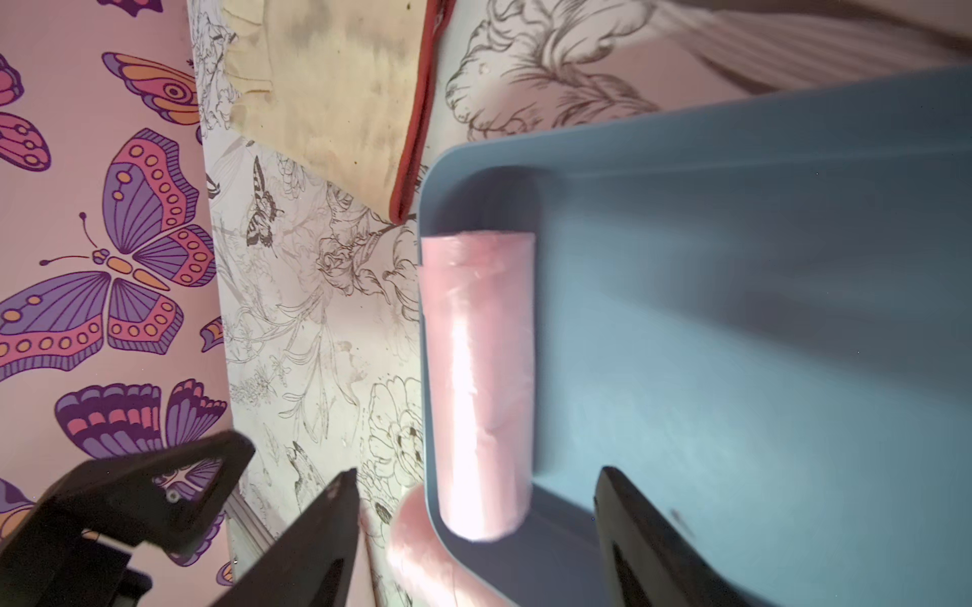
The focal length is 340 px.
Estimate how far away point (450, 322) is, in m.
0.139
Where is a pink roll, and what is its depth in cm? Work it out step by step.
Location: (477, 266)
Edges: (476, 232), (476, 540)
Size in pixels = 540 - 232 = 308 px
Real size ≈ 12.9 cm
Distance = focal length × real size / size in pixels = 340 × 12.9 / 308 = 14.2 cm
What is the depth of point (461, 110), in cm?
18.0
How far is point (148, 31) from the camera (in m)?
0.395
